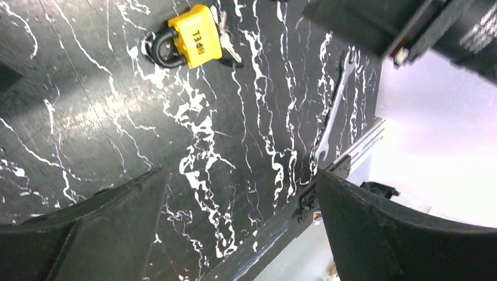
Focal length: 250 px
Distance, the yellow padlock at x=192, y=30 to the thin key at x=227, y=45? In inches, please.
around 2.1 inches

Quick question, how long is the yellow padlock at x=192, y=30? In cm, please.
around 6.4 centimeters

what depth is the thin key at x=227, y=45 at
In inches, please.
around 10.5 inches

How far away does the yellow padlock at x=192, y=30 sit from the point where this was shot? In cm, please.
around 22.3 centimeters

